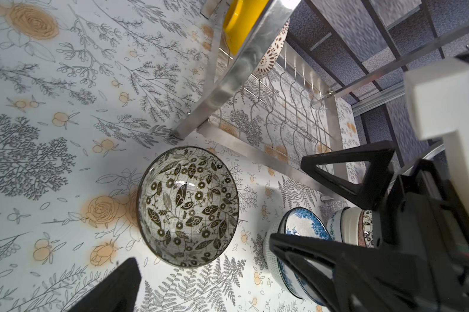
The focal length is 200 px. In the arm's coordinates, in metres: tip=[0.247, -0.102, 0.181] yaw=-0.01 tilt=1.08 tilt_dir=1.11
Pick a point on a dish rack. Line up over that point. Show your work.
Dish rack: pixel (256, 115)
Going straight down, the gripper lands at: (155, 260)
Gap right in the image: about 0.184 m
Gap up in the image: about 0.249 m
Image right, in the arm's axes = (cos(yaw), sin(yaw)) = (cos(-0.01), sin(-0.01)) = (1.000, -0.010)
Image up, in the arm's axes = (-sin(yaw), cos(yaw)) = (0.010, 1.000)
Move = gap right * image right + gap up * image up = 0.184 * (1.000, -0.010) + 0.249 * (0.010, 1.000) = (0.186, 0.247) m
Goal = tip + move = (0.247, -0.102) + (0.186, 0.247) = (0.433, 0.145) m
Distance to move = sqrt(0.186^2 + 0.247^2) = 0.309 m
Already lined up (within 0.02 m)? 0.309 >= 0.02, so no
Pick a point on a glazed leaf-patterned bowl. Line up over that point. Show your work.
Glazed leaf-patterned bowl: pixel (187, 195)
Going straight down, the gripper lands at: (155, 260)
Gap right in the image: about 0.046 m
Gap up in the image: about 0.069 m
Image right, in the arm's axes = (cos(yaw), sin(yaw)) = (cos(-0.01), sin(-0.01)) = (1.000, -0.010)
Image up, in the arm's axes = (-sin(yaw), cos(yaw)) = (0.010, 1.000)
Move = gap right * image right + gap up * image up = 0.046 * (1.000, -0.010) + 0.069 * (0.010, 1.000) = (0.047, 0.069) m
Goal = tip + move = (0.247, -0.102) + (0.047, 0.069) = (0.294, -0.033) m
Distance to move = sqrt(0.047^2 + 0.069^2) = 0.083 m
Already lined up (within 0.02 m)? 0.083 >= 0.02, so no
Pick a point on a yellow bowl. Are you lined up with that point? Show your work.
Yellow bowl: pixel (246, 7)
Going straight down, the gripper lands at: (155, 260)
Gap right in the image: about 0.061 m
Gap up in the image: about 0.318 m
Image right, in the arm's axes = (cos(yaw), sin(yaw)) = (cos(-0.01), sin(-0.01)) = (1.000, -0.010)
Image up, in the arm's axes = (-sin(yaw), cos(yaw)) = (0.010, 1.000)
Move = gap right * image right + gap up * image up = 0.061 * (1.000, -0.010) + 0.318 * (0.010, 1.000) = (0.064, 0.317) m
Goal = tip + move = (0.247, -0.102) + (0.064, 0.317) = (0.311, 0.215) m
Distance to move = sqrt(0.064^2 + 0.317^2) = 0.323 m
Lined up (within 0.02 m)? 0.323 >= 0.02, so no
